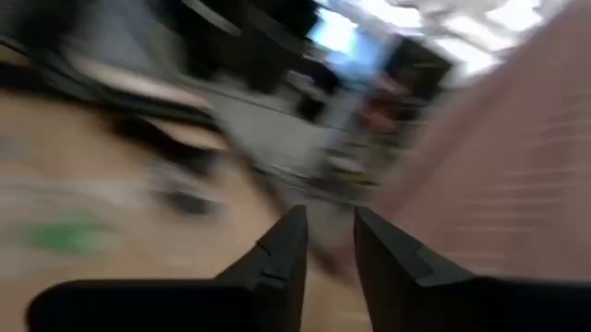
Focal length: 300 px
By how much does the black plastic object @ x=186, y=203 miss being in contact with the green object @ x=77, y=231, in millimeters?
113
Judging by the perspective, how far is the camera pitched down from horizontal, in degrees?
22
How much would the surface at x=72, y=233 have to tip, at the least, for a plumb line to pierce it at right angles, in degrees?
2
